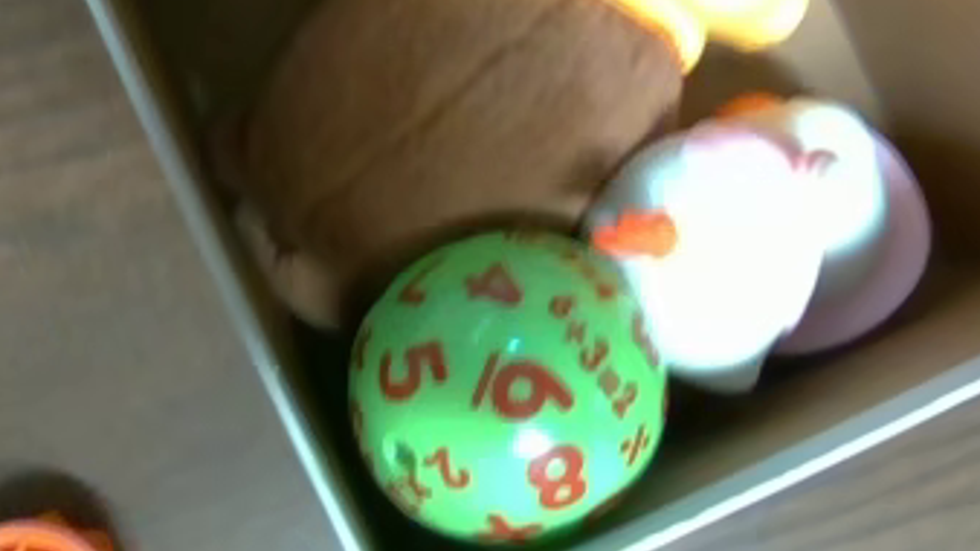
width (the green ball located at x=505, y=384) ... 6.0 cm
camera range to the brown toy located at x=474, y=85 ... 19.3 cm
